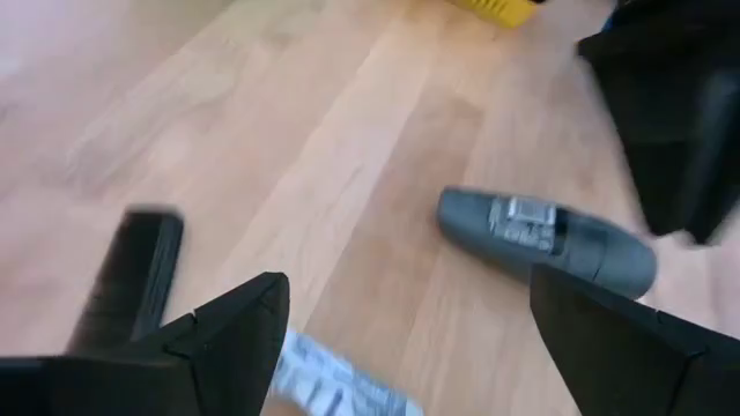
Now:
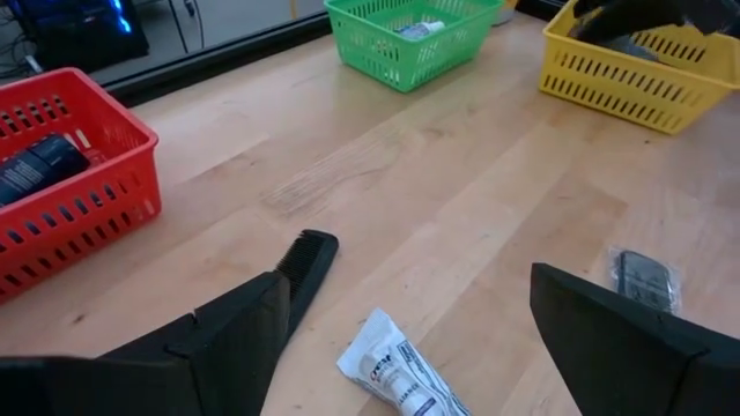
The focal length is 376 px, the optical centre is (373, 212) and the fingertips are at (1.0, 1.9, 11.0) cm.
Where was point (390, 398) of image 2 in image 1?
[292, 400]
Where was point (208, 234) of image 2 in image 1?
out of view
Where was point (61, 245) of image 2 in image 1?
out of view
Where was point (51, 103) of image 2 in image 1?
out of view
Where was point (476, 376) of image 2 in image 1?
[371, 338]
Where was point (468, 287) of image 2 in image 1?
[351, 236]
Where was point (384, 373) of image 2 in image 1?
[281, 381]
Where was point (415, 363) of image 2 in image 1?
[314, 357]
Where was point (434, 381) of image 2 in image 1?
[336, 368]
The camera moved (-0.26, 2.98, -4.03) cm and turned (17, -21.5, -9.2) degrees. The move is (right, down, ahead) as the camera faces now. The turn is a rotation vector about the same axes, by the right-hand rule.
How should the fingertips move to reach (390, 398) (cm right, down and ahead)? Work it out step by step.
In image 1: (292, 400)
Lens distortion: small
With the camera's turn undone = (292, 400) rotated by (-17, 21.5, 9.2) degrees = (388, 553)
Parallax in y = 553 - 398 = 155 px
Pixels from centre = 553 - 212 = 341 px
Depth = (focal length * move down - pixels from centre * move ahead) / parallax = (376 * 2.98 - 341 * (-4.03)) / 155 = (1120.48 - (-1374.23)) / 155 = 2494.71 / 155 = 16.1 cm
Right of the camera = (x - centre x) * depth / focal length = (390 - 373) * 16.1 / 376 = 0.7 cm
Down from the camera = (y - centre y) * depth / focal length = (398 - 212) * 16.1 / 376 = 8.0 cm
From the fingertips = (right, down, depth) - fingertips = (0.7, 8.0, 16.1) - (1.0, 1.9, 11.0) = (-0.3, 6.1, 5.1) cm
Is that point where the fingertips would close? no
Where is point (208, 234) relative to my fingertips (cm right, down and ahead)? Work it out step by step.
In image 1: out of view, so can't triangulate
Depth: about 23.1 cm
Right of the camera = (x - centre x) * depth / focal length = (208 - 373) * 23.1 / 376 = -10.1 cm
Down from the camera = (y - centre y) * depth / focal length = (234 - 212) * 23.1 / 376 = 1.4 cm
From the fingertips = (right, down, depth) - fingertips = (-10.1, 1.4, 23.1) - (1.0, 1.9, 11.0) = (-11.1, -0.5, 12.1) cm
Is that point where the fingertips would close? no
